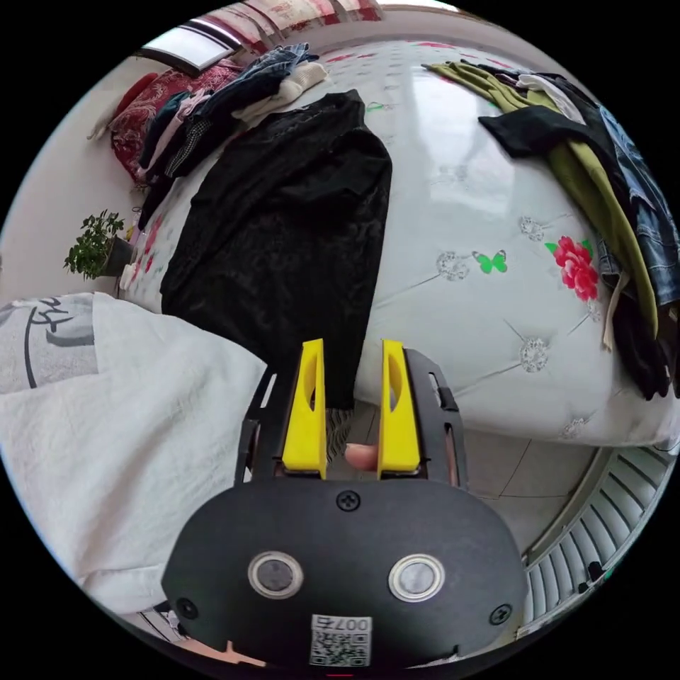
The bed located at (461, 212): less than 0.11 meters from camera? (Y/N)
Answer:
N
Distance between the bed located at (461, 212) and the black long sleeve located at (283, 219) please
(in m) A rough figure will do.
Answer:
0.22
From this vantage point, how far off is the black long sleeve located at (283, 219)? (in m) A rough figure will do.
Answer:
0.23
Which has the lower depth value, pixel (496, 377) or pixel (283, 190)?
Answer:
pixel (496, 377)
